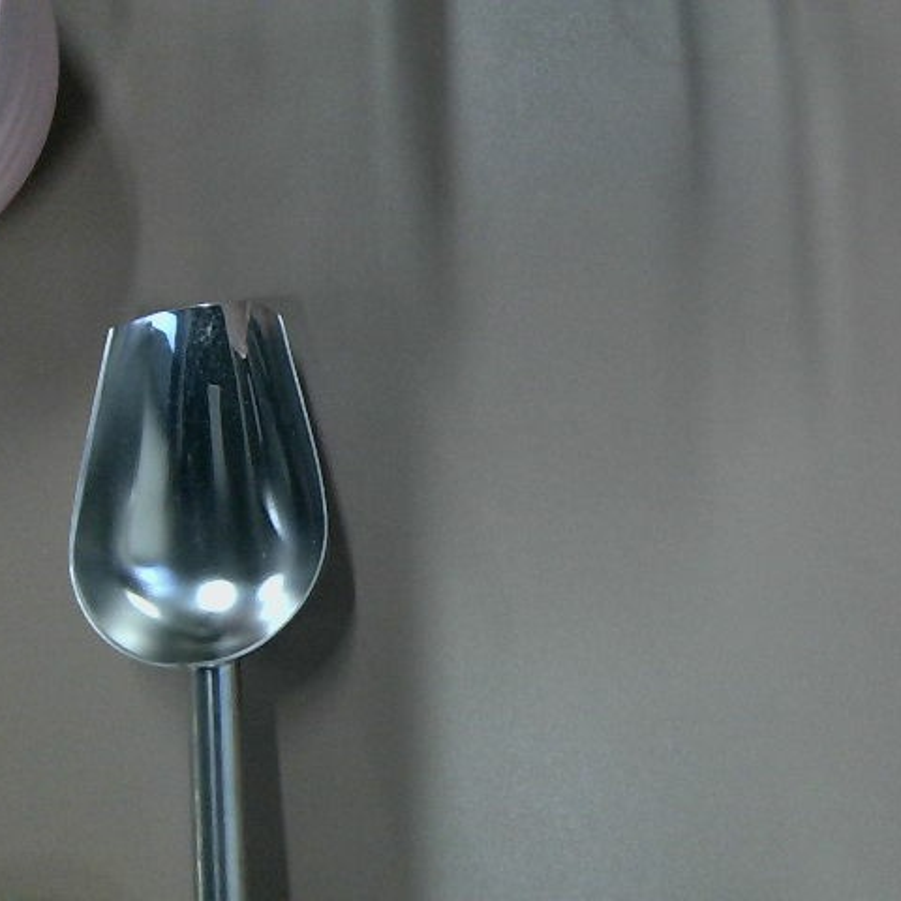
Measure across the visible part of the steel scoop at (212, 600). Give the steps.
Actual size ≈ 8.6 cm
Edges: (74, 584), (299, 611)
Size in the image = √((299 − 74)² + (611 − 584)²) = 227 px
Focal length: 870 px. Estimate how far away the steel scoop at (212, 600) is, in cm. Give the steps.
Depth = focal length × actual size ÷ size in the image = 870 × 8.6 ÷ 227 = 33.0 cm
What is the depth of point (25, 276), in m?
0.370
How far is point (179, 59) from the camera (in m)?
0.374
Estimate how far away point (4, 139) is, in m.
0.301
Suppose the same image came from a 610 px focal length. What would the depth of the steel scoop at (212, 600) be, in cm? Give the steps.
Depth = focal length × actual size ÷ size in the image = 610 × 8.6 ÷ 227 = 23.1 cm
